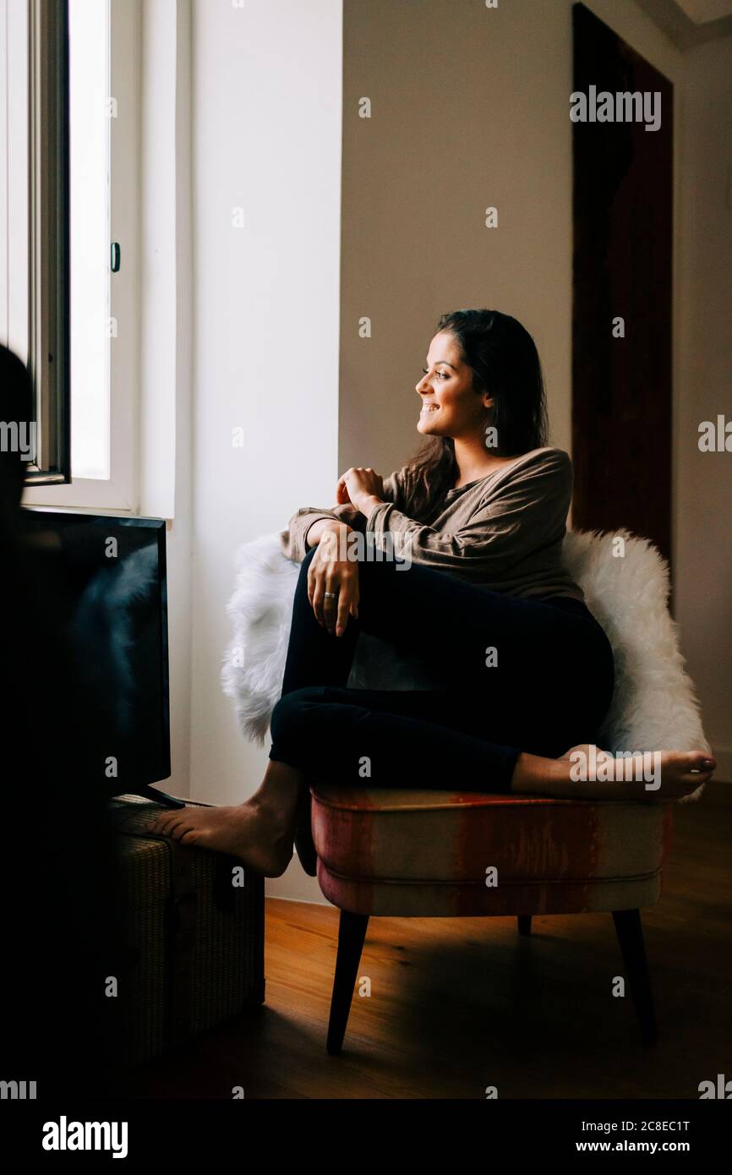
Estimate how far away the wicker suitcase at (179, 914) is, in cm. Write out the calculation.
Endpoints: (138, 798), (148, 1061)
Actual span: about 36.4 cm
Span in pixels = sqrt((148 - 138)^2 + (1061 - 798)^2) = 263 px
Focal length: about 930 px
Depth = focal length * actual span / span in pixels = 930 * 36.4 / 263 = 128.7 cm
